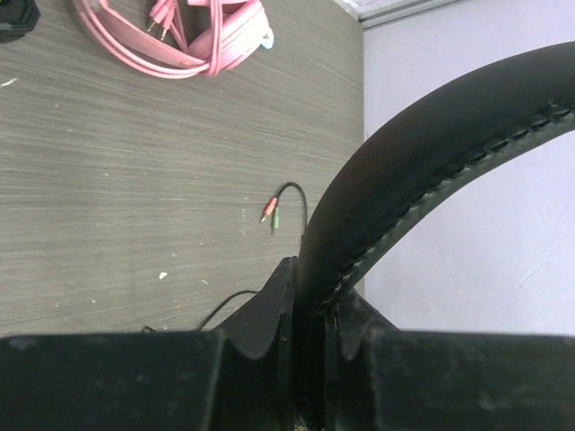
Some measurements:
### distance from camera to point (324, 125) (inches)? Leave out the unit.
30.3

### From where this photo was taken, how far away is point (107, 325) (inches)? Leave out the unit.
17.0

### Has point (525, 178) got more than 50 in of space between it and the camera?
no

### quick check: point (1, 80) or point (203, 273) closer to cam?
point (1, 80)

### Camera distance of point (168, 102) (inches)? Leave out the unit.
19.5

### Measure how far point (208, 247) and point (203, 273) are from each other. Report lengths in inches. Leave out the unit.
1.4

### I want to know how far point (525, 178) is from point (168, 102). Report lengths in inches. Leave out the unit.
24.9

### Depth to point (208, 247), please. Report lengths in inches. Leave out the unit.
21.3

